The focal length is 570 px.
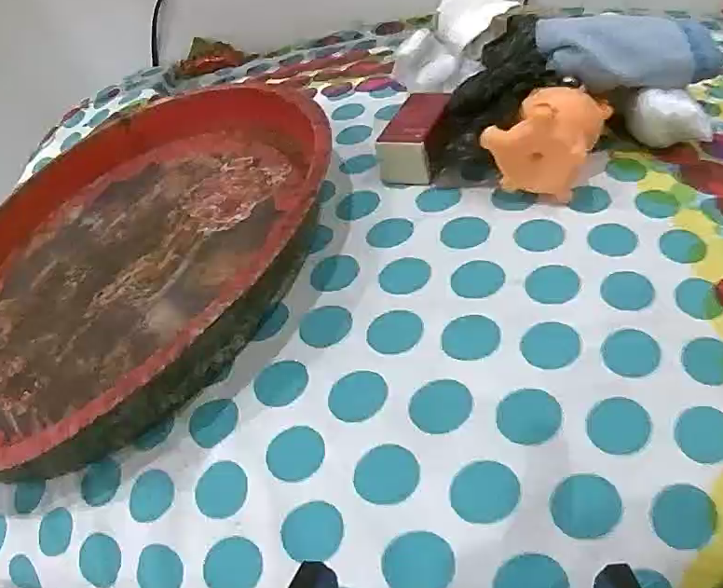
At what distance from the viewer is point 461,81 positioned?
340 millimetres

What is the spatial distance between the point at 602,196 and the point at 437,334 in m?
0.121

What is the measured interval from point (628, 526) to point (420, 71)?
284 millimetres

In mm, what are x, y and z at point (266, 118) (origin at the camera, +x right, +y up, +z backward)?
(-70, 126, -392)

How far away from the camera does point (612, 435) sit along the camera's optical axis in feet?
0.601

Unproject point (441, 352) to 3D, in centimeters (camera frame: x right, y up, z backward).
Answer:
(3.2, -2.4, -22.8)

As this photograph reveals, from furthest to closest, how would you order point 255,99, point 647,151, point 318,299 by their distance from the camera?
point 255,99 → point 647,151 → point 318,299

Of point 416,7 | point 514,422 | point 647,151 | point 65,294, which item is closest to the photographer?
point 514,422

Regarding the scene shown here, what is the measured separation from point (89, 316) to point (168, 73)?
13.40 inches

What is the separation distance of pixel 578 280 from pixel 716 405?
83 millimetres

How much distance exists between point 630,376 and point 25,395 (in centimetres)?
31.1

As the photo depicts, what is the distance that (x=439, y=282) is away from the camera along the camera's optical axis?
0.257m

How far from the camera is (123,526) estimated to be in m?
0.210

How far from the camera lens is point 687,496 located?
159 mm

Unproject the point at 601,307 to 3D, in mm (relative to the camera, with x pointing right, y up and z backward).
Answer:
(99, -3, -224)

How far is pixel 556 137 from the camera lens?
0.844 feet

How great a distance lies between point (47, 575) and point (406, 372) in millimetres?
185

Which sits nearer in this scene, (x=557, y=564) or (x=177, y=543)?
(x=557, y=564)

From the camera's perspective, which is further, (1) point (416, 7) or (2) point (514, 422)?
(1) point (416, 7)

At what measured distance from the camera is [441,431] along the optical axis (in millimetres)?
203

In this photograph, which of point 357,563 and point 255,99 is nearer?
point 357,563

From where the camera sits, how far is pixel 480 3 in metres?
0.403

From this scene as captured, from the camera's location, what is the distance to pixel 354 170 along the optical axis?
1.120 feet
